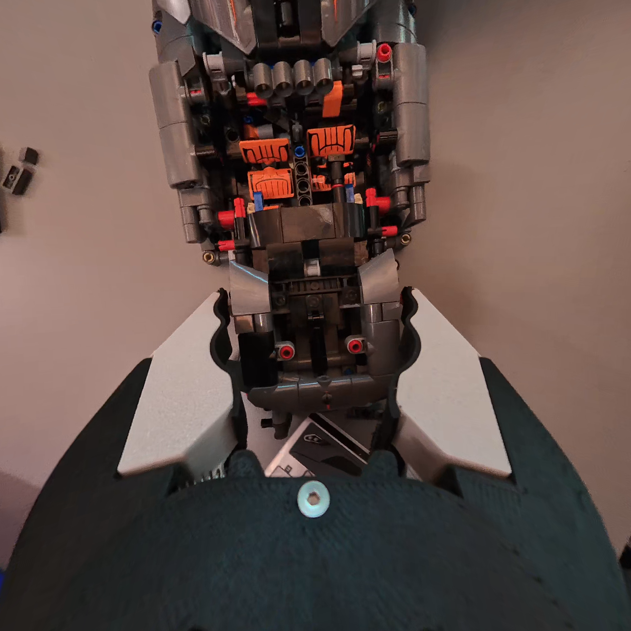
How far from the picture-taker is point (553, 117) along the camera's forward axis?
0.164m

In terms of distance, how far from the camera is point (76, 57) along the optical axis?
15.5 centimetres

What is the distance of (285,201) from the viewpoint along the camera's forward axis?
0.428 ft

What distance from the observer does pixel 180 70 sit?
0.358 feet

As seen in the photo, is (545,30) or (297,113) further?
(545,30)

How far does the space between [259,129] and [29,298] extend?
16.7 cm

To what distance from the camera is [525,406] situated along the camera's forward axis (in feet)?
0.232

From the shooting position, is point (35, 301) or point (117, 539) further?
point (35, 301)

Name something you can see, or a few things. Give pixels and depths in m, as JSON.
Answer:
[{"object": "grey-and-black brick-built car model", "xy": [307, 211], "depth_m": 0.116}]

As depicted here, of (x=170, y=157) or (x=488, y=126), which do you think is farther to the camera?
(x=488, y=126)

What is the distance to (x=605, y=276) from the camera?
167 millimetres

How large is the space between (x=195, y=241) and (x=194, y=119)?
0.169 ft

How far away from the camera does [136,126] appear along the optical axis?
157 mm

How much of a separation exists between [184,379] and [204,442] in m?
0.023

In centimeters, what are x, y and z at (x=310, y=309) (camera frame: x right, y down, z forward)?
(-0.2, -0.3, 12.3)

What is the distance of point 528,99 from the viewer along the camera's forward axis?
16.3cm

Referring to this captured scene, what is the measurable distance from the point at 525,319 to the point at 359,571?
181mm

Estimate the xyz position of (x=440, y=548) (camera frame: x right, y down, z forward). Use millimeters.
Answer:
(20, 38, 43)
